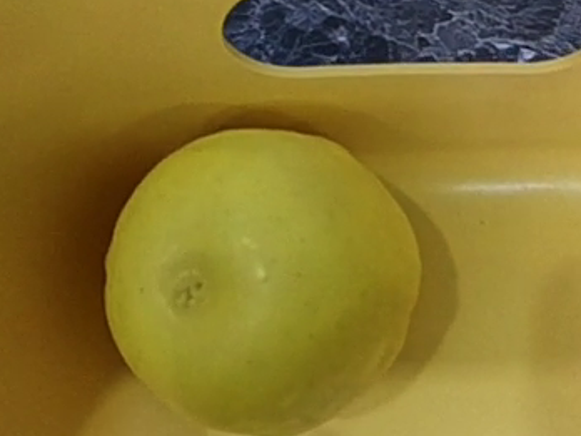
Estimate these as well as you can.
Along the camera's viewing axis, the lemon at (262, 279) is 10.4 centimeters out.
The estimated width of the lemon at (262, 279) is 6.7 centimeters.
